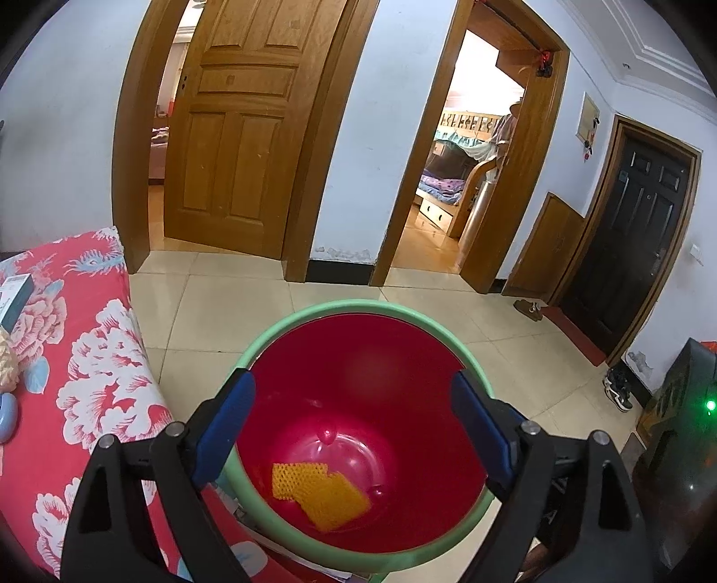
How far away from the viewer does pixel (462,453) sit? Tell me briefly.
Pixel (462,453) appears at a camera distance of 24.7 centimeters.
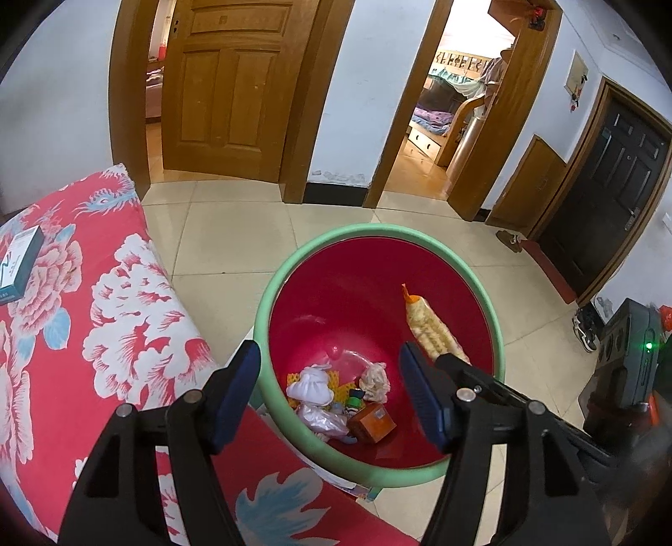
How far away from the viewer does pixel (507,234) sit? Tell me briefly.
Pixel (507,234) appears at a camera distance of 177.0 centimeters.
